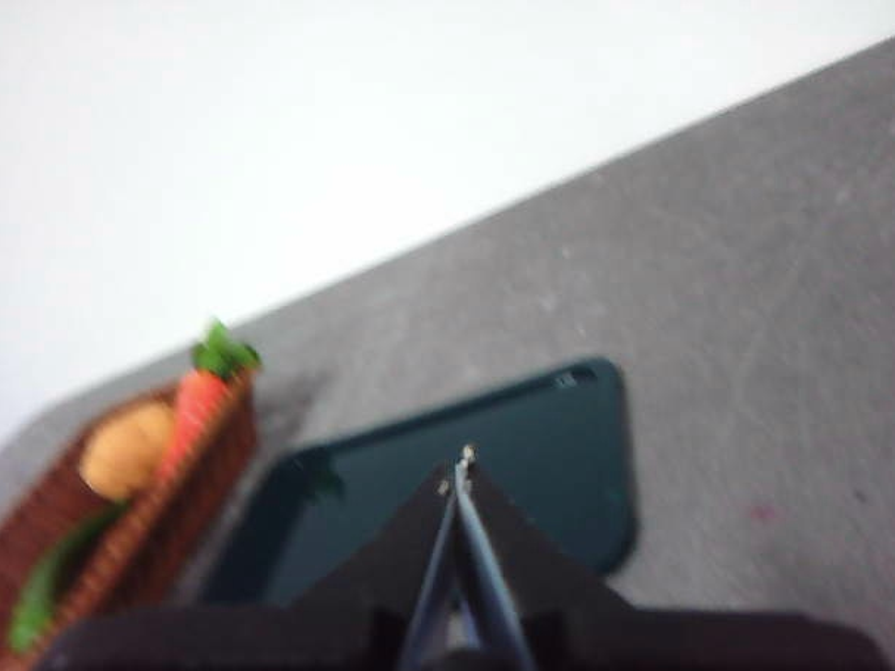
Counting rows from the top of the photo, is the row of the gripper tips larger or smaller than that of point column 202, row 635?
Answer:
smaller
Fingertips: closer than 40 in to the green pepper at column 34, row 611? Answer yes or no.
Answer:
yes
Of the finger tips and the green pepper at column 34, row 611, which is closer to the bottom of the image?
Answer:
the green pepper at column 34, row 611
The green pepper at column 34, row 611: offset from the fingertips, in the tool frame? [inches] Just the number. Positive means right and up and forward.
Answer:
(-10.9, -9.7, 9.5)
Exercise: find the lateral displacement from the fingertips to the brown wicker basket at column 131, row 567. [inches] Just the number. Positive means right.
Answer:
-7.3
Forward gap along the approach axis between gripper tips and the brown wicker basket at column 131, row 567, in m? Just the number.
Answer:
0.205
